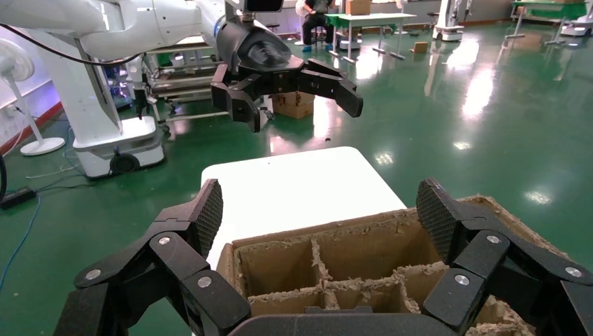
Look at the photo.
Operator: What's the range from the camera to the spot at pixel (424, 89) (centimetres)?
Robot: 372.7 centimetres
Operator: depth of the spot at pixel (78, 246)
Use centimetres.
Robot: 173.0 centimetres
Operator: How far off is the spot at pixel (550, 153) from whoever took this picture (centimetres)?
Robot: 244.9 centimetres
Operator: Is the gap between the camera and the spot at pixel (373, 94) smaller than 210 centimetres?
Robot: Nope
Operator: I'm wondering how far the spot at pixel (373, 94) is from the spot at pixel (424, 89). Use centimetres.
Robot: 65.7 centimetres
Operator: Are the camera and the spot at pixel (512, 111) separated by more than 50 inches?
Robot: Yep
